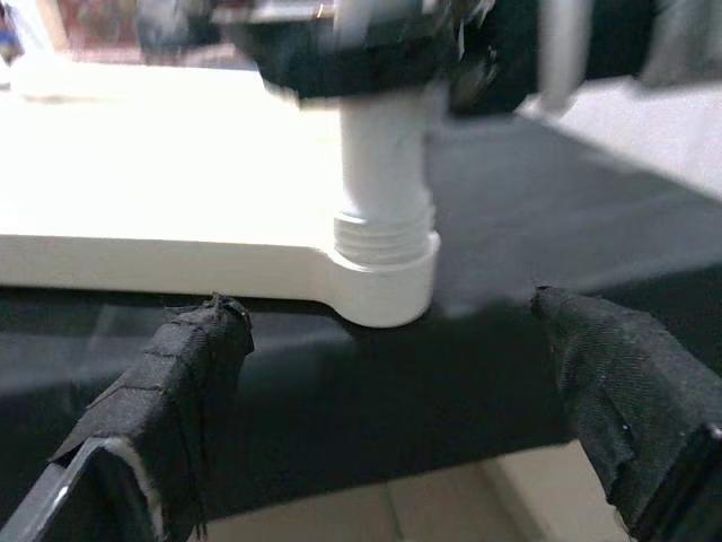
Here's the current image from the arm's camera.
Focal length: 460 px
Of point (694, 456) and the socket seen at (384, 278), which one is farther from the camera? the socket seen at (384, 278)
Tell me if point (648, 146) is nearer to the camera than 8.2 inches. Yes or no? no
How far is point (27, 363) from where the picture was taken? 8.3 inches
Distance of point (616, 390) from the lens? 2.9 inches
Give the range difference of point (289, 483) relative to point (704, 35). 3.9 inches
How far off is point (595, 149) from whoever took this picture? 17.9 inches
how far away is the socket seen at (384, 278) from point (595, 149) 14.0 inches
